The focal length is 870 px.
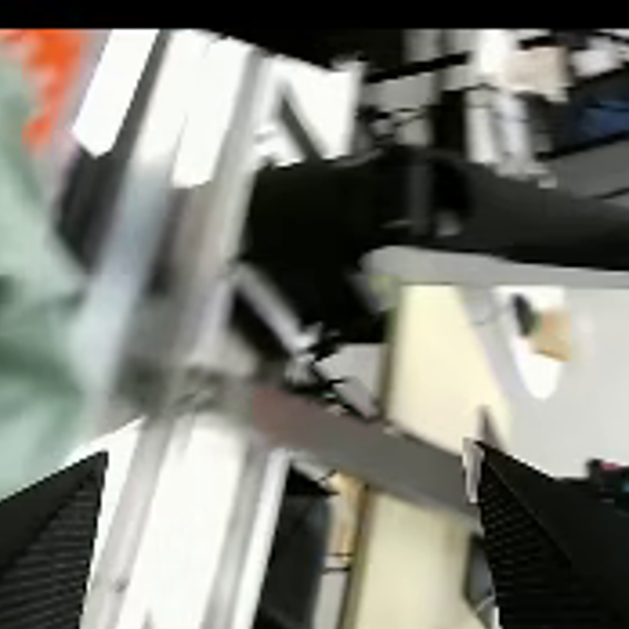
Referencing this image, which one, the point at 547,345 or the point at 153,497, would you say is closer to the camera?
the point at 153,497

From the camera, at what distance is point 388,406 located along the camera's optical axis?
2.817ft

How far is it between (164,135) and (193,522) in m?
0.265

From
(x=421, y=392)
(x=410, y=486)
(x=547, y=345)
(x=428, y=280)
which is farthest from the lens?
(x=547, y=345)

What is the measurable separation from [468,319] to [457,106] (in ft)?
1.398

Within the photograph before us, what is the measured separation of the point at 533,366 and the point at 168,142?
49.58 inches

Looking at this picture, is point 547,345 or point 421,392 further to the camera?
point 547,345

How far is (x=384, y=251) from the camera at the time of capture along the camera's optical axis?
2.076 ft

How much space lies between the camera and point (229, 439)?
63.1 centimetres

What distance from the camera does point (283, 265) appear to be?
67.6cm

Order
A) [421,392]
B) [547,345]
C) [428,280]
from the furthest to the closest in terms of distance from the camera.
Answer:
[547,345] > [421,392] > [428,280]

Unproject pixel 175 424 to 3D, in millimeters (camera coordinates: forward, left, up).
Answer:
(563, 91, -72)

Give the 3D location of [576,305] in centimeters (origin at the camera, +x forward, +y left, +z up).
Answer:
(192.5, -57.3, 1.9)

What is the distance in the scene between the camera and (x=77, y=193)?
53.0 cm

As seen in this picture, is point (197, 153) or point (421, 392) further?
point (421, 392)

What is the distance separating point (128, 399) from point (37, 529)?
42.1 centimetres

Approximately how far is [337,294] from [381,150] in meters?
0.117

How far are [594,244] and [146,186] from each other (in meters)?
0.315

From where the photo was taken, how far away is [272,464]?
153 mm

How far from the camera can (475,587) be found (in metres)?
1.097

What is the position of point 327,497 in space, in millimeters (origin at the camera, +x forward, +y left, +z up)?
(793, -12, -168)

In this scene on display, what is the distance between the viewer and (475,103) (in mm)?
1418

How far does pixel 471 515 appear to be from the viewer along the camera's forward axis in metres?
0.460
